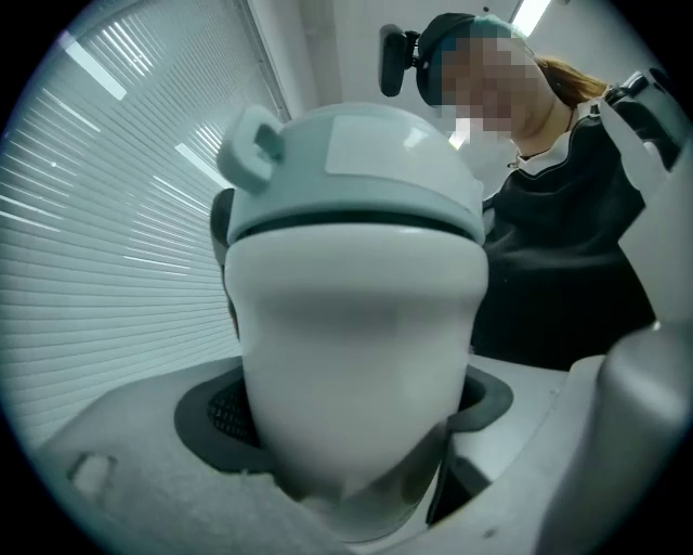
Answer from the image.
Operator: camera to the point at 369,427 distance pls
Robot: Somewhere near 2.3 inches.
